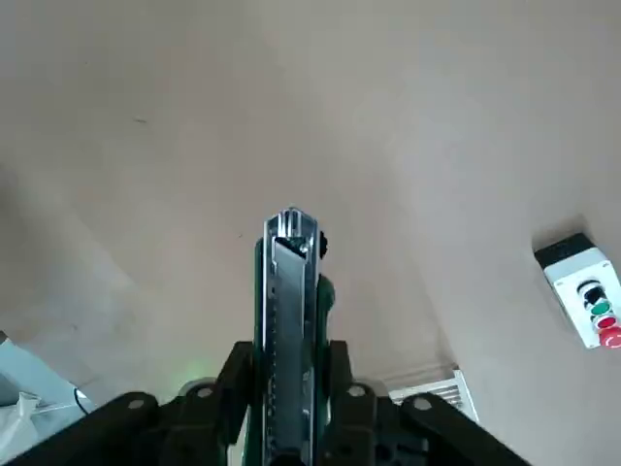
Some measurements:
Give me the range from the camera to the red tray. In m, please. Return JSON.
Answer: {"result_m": null}
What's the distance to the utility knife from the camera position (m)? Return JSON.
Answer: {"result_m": 0.155}
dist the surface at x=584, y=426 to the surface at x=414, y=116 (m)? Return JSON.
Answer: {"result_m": 0.809}
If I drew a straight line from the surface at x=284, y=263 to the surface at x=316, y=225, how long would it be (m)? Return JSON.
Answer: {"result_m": 0.021}
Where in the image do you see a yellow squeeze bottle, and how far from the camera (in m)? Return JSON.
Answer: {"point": null, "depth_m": null}
